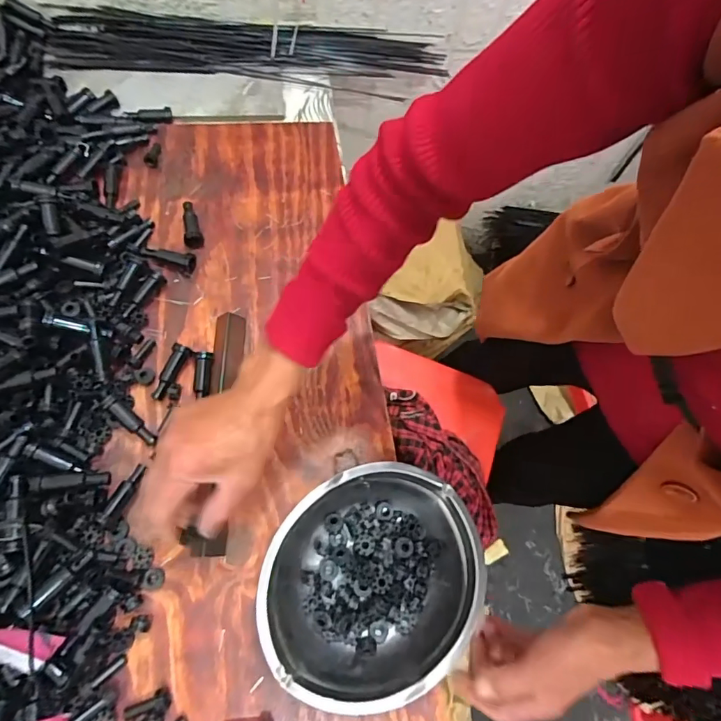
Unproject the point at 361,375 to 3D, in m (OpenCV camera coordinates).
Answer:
(0.001, 0.018, 0.564)

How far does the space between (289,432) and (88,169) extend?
0.448 m

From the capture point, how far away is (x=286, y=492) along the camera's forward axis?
1.641 feet

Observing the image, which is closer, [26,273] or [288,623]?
[288,623]

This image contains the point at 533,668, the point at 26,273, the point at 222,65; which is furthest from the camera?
the point at 222,65

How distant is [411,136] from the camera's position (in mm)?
293

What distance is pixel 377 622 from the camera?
0.461m

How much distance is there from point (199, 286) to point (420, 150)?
38.4 cm

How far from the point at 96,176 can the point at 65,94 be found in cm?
18.7

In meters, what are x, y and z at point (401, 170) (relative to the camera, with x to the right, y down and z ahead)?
(0.026, -0.123, 0.299)

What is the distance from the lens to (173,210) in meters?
0.627

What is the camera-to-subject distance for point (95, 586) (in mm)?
422

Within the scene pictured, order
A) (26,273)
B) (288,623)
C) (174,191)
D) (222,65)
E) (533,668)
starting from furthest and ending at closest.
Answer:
(222,65) > (174,191) > (26,273) > (288,623) > (533,668)

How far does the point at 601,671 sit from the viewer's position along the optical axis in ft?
1.216

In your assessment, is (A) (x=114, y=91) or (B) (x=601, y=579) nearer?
(A) (x=114, y=91)

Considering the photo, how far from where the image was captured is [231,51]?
754 mm

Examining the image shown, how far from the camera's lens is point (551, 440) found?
78.2cm

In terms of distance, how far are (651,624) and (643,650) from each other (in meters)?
0.022

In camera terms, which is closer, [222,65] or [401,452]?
[401,452]

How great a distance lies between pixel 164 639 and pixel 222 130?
66.7 centimetres

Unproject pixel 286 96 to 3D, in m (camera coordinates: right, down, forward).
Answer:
(-0.122, -0.434, 0.757)

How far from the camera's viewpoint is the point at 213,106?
713 millimetres

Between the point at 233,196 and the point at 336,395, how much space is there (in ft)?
1.056
